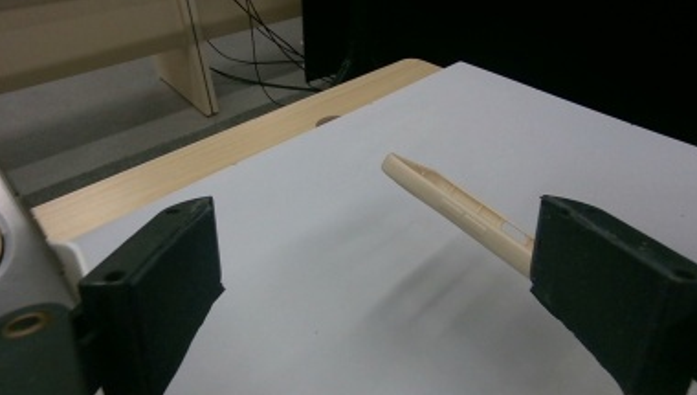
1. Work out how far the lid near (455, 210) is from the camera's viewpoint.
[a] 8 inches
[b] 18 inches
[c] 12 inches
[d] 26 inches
a
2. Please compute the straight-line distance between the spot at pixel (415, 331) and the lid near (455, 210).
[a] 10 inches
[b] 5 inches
b
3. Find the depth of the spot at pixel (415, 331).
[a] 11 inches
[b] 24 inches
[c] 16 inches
a
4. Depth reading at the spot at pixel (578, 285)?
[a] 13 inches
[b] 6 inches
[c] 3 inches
c
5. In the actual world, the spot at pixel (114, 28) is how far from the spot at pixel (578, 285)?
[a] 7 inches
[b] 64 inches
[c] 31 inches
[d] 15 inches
b
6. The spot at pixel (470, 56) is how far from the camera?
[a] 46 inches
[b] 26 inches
a
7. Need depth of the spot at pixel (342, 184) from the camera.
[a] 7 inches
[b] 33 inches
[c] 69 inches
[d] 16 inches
d
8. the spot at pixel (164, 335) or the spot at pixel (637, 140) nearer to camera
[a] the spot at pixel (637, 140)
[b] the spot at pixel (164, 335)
b
